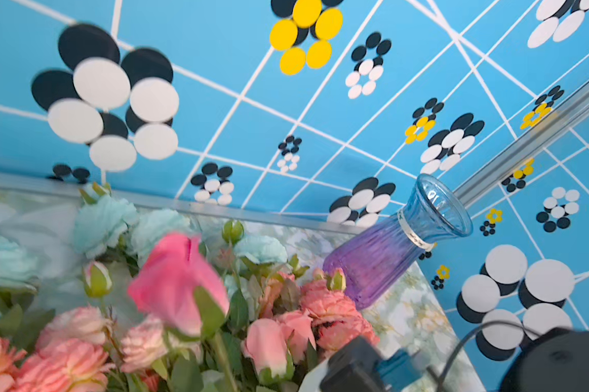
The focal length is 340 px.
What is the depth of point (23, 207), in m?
0.391
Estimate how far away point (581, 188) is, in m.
0.646
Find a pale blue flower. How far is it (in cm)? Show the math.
Location: (103, 219)
Edge pixels: (81, 207), (119, 240)
Apparent span = sqrt((119 - 81)^2 + (240 - 207)^2) = 50 px
Real span ≈ 5.6 cm
Distance from the camera = focal length * real span / apparent span = 340 * 5.6 / 50 = 38.1 cm
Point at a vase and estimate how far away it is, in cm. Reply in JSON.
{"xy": [380, 253], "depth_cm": 51.4}
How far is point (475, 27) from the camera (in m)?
0.465
